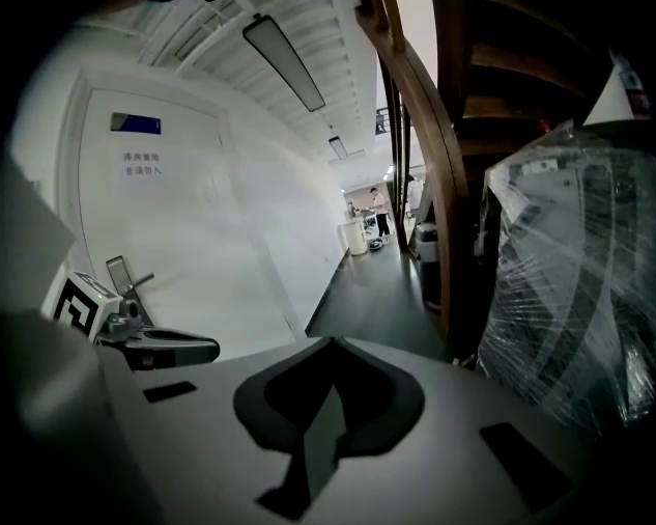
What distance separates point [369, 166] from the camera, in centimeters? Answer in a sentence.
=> From the viewpoint of this photo, point [369, 166] is 522.9 centimeters away.
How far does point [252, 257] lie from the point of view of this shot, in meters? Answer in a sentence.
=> From the viewpoint of this photo, point [252, 257] is 1.030 meters away.
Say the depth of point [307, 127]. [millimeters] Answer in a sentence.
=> In camera coordinates, point [307, 127] has a depth of 2144 millimeters.
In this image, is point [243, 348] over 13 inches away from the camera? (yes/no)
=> yes
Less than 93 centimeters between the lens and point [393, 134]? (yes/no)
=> no
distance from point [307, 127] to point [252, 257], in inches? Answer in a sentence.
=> As the crow flies, point [307, 127] to point [252, 257] is 98.2 inches.
